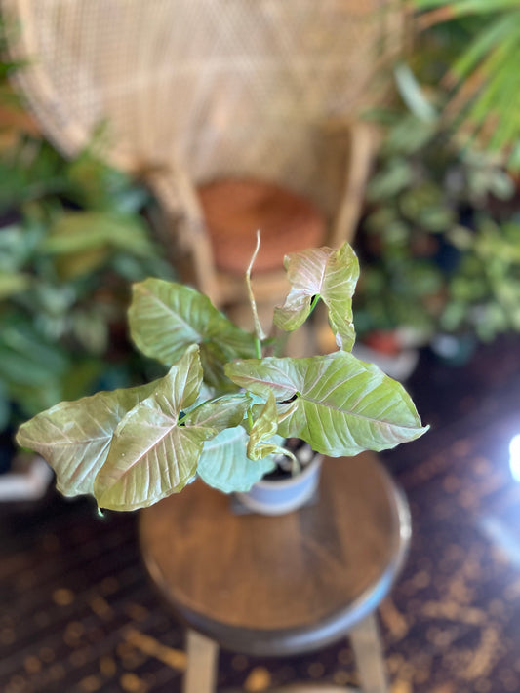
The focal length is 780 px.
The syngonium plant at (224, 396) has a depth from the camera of 689 mm.
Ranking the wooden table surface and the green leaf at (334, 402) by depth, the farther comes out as the wooden table surface.
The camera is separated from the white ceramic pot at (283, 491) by 883 mm.
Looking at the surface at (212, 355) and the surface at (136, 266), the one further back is the surface at (136, 266).
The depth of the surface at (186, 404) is 675 mm.
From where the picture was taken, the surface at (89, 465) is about 686 mm away.
